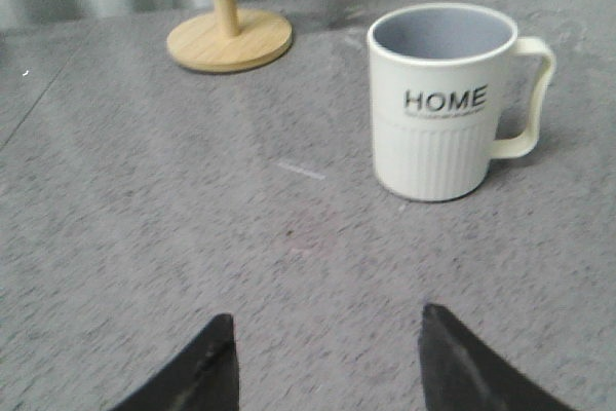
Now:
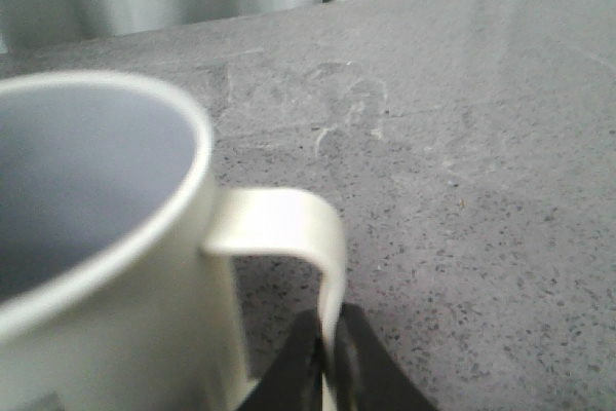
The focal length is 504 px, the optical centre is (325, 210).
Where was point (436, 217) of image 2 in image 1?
[612, 89]
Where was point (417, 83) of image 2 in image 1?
[607, 24]
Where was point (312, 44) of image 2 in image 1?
out of view
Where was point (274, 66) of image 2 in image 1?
[506, 9]
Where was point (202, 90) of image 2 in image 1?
hidden
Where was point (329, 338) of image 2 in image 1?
moved
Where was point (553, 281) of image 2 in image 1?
out of view
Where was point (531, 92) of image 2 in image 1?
out of view
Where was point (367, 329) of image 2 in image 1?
on the gripper
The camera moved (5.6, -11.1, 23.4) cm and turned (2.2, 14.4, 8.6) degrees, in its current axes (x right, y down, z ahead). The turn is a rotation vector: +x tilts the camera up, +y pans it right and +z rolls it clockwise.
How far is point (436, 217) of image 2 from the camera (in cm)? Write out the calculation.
Same point in image 1: (612, 89)
Lens distortion: small
Corrected for the turn = (612, 89) rotated by (-2.2, -14.4, -8.6) degrees = (444, 92)
Shift in y = 92 - 217 = -125 px
Pixels from centre = 92 - 210 = -118 px
Depth = (focal length * move down - pixels from centre * move ahead) / shift = (504 * (-11.1) - (-118) * 23.4) / (-125) = (-5594.4 - (-2761.2)) / (-125) = -2833.2 / (-125) = 22.7 cm
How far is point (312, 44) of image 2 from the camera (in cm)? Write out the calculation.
Same point in image 1: out of view, so can't triangulate
Depth by eye ≈ 39.0 cm
